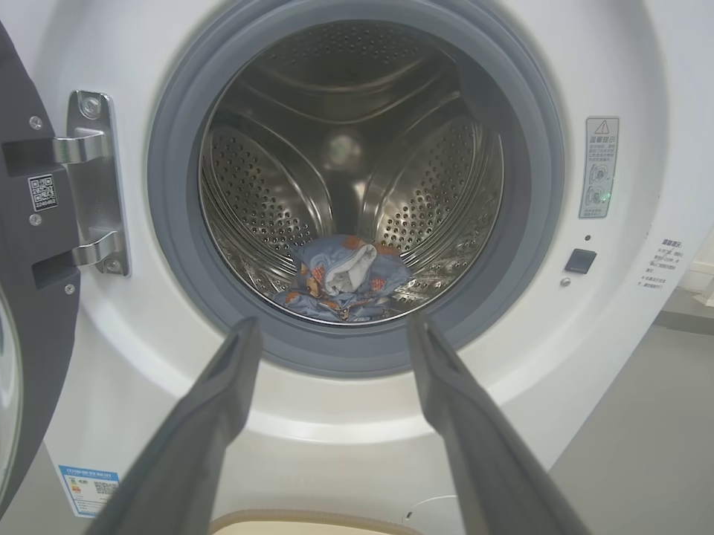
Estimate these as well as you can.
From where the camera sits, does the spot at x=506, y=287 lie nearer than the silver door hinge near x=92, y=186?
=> no
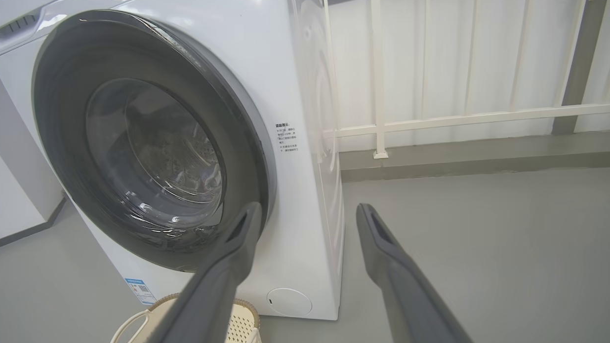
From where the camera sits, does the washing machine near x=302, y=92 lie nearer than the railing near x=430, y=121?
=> yes
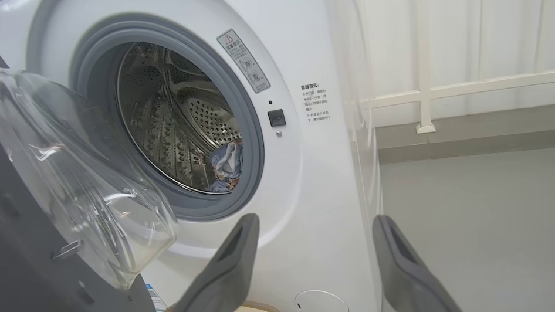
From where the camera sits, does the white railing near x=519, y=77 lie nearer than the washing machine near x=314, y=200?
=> no
